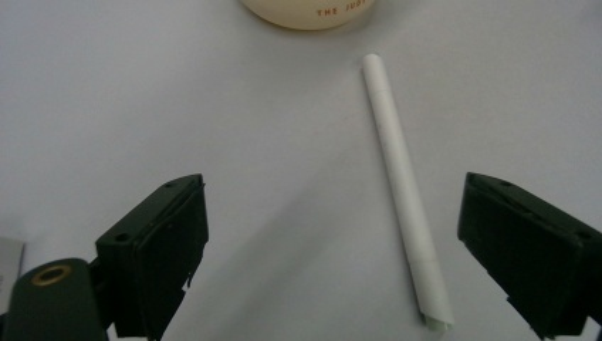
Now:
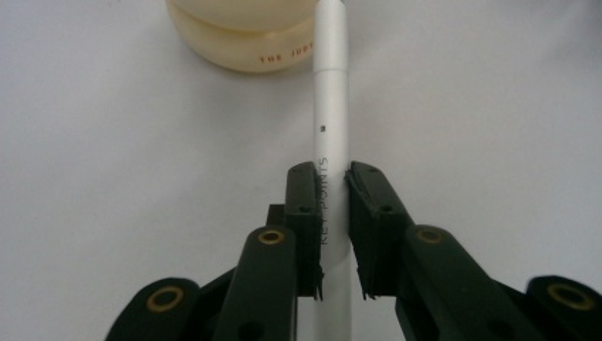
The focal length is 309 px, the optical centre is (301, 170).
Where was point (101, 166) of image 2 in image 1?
[171, 115]
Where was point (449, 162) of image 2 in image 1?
[498, 111]
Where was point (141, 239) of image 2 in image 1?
[211, 178]
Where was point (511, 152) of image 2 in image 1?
[559, 102]
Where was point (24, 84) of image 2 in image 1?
[98, 46]
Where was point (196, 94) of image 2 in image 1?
[255, 53]
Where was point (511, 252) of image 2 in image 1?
[569, 191]
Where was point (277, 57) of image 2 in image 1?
[333, 10]
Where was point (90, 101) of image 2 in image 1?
[157, 60]
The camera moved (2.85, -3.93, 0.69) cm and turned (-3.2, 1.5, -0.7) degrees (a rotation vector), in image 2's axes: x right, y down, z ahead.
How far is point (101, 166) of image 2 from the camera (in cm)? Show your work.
In image 1: (171, 115)
Lens distortion: small
Corrected for the turn = (171, 115) rotated by (3.2, -1.5, 0.7) degrees = (161, 95)
Parallax in y = 95 - 166 = -71 px
Pixels from centre = 95 - 170 = -75 px
Depth = (focal length * move down - pixels from centre * move ahead) / parallax = (309 * (-3.93) - (-75) * 0.69) / (-71) = (-1214.37 - (-51.75)) / (-71) = -1162.62 / (-71) = 16.4 cm
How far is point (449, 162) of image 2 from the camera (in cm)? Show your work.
In image 1: (498, 111)
Lens distortion: small
Corrected for the turn = (498, 111) rotated by (3.2, -1.5, 0.7) degrees = (490, 96)
Parallax in y = 96 - 162 = -66 px
Pixels from centre = 96 - 170 = -74 px
Depth = (focal length * move down - pixels from centre * move ahead) / parallax = (309 * (-3.93) - (-74) * 0.69) / (-66) = (-1214.37 - (-51.06)) / (-66) = -1163.31 / (-66) = 17.6 cm
